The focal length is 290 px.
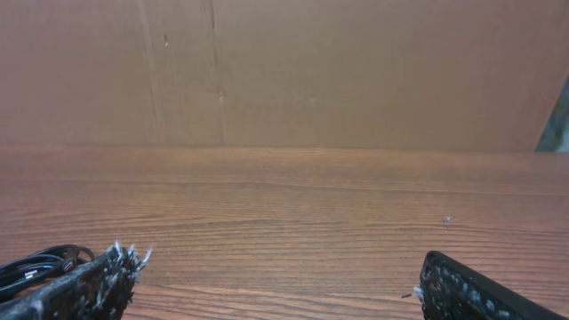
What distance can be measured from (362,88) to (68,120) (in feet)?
2.176

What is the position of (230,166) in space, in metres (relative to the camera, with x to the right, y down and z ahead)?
(-0.100, 0.016, 0.563)

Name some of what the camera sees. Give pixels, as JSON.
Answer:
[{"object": "cables", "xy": [36, 265]}]

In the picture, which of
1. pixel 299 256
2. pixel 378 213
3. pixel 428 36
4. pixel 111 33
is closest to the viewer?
pixel 299 256

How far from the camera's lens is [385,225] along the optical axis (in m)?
0.393

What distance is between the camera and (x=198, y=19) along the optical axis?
543 mm

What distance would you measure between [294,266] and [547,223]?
0.350 metres

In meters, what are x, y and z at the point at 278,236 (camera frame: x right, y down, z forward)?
(-0.004, 0.102, 0.378)

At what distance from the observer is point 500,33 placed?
0.505m

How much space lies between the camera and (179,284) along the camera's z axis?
1.025 feet

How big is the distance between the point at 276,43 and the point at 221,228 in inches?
14.14

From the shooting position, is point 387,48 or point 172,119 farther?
point 172,119

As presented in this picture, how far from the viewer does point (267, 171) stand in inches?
21.41

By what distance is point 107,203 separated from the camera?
0.456 metres

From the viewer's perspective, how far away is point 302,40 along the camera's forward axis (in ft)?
1.784

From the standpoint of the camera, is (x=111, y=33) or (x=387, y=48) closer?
(x=387, y=48)

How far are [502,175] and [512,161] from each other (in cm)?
7.8

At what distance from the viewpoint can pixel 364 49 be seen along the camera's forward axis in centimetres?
53.9
